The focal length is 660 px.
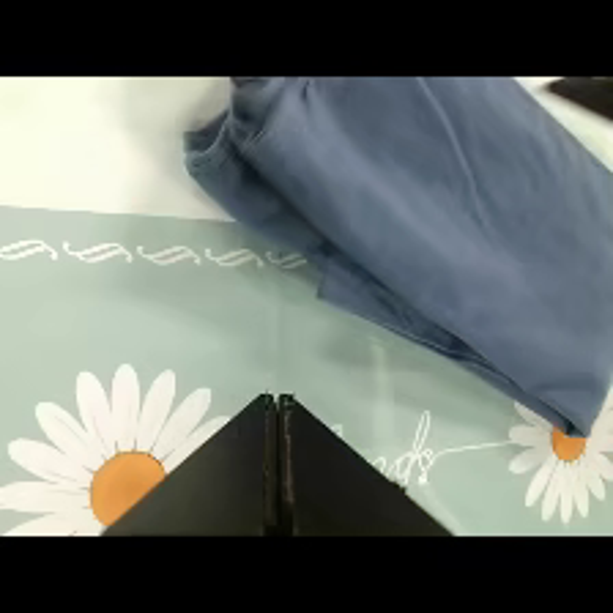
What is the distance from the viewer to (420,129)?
36.1cm

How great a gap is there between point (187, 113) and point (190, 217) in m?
0.051

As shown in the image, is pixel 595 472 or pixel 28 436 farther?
pixel 595 472

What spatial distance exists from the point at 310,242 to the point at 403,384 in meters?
0.106

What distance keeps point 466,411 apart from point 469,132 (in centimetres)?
16.9

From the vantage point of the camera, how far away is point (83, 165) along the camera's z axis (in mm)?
303

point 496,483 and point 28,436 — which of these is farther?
point 496,483

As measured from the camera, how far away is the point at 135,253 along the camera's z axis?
31.5 centimetres

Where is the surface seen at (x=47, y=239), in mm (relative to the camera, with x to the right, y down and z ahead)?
(-107, -35, 296)

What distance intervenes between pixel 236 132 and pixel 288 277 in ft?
0.276

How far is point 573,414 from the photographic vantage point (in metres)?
0.410

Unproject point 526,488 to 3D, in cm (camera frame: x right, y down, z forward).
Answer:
(16.1, 11.5, 43.9)

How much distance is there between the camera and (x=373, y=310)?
1.163 ft

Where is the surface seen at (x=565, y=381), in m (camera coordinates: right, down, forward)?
(0.171, 0.040, 0.403)

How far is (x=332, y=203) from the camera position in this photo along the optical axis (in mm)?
312

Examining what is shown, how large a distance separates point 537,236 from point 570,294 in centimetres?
4.4

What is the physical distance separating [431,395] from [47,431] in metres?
0.221

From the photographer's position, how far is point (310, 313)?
36.0cm

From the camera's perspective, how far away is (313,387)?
1.184 feet

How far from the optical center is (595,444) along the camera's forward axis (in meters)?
0.469
